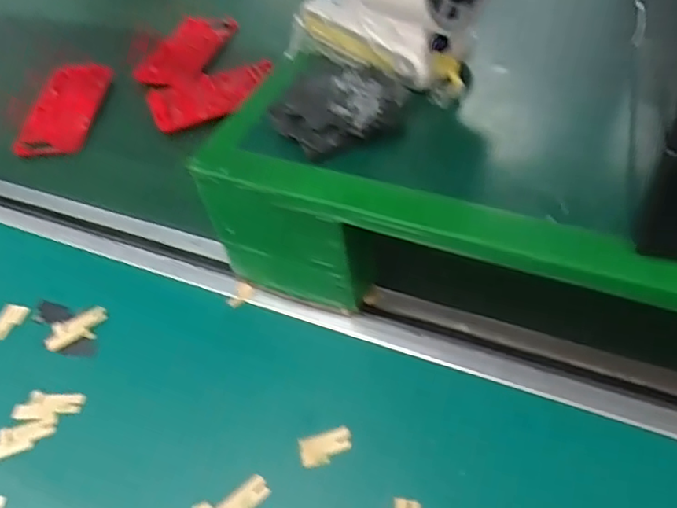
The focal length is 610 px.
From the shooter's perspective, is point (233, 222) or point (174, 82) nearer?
point (233, 222)

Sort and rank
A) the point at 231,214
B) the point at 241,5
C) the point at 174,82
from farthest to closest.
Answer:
1. the point at 241,5
2. the point at 174,82
3. the point at 231,214

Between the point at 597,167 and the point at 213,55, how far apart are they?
372mm

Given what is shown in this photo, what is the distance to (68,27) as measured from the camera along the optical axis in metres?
1.042

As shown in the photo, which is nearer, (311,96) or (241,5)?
(311,96)

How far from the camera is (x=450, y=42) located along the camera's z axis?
344 mm

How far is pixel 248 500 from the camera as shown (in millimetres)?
322

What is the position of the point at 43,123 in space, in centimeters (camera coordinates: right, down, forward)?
(-26.7, -11.8, 55.1)

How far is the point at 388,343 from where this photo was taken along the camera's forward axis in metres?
0.393

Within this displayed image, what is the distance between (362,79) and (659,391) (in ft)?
0.782

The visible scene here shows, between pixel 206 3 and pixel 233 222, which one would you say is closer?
pixel 233 222

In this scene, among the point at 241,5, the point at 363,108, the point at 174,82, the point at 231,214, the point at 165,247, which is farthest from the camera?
the point at 241,5

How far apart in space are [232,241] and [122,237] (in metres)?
0.122

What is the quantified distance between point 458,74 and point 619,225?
0.224m

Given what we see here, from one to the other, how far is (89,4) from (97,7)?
0.013m

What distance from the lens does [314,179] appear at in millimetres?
317

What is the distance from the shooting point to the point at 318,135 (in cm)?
32.9

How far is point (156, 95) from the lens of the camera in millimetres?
548

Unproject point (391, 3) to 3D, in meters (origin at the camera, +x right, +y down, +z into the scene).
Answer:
(0.029, -0.136, 0.330)

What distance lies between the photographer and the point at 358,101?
32.9cm

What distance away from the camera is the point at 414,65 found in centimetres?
33.7

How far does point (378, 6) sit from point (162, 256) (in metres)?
0.232

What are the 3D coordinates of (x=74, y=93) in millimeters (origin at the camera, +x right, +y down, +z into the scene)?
(-253, -153, 582)
